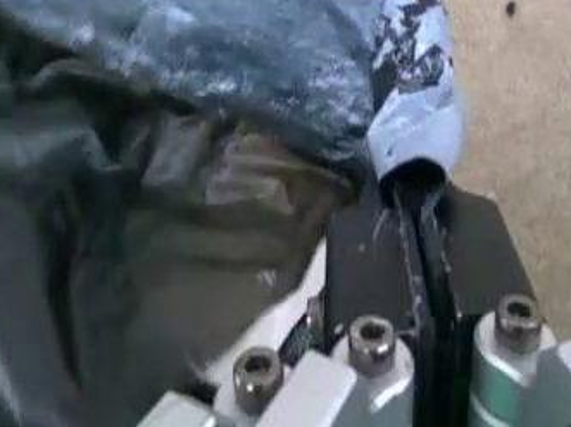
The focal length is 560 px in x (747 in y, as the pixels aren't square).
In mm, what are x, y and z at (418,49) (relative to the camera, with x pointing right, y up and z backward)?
(30, 28, -124)

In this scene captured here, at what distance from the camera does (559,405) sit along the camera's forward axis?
0.077m

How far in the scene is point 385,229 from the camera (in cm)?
11.3

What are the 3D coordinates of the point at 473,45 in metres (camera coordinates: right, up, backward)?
(0.155, 0.104, -0.442)

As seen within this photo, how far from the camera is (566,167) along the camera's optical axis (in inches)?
14.84

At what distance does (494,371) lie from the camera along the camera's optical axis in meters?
0.087

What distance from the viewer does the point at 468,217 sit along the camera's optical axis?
113mm

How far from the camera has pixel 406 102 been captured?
0.398 feet

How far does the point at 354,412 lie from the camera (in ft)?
0.260

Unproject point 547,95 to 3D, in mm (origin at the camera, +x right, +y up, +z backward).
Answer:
(198, 67, -401)

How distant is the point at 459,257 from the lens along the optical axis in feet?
0.341

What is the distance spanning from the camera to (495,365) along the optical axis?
8.6cm

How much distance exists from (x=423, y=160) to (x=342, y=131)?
0.027 metres
